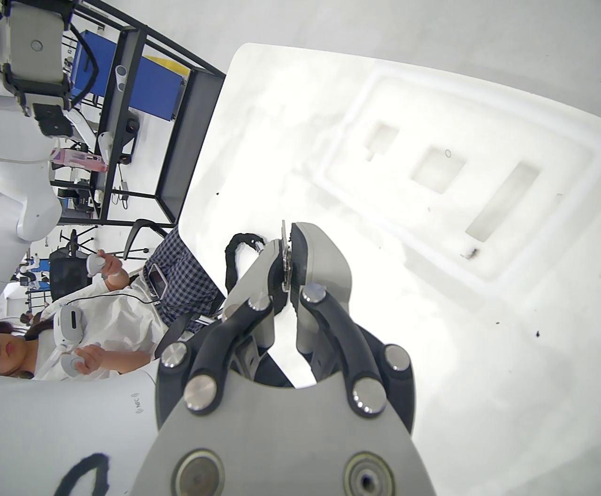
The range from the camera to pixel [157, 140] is 2.23 m.
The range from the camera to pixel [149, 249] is 2.46 m.
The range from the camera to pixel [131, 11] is 2.98 m.
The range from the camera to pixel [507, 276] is 0.23 m.
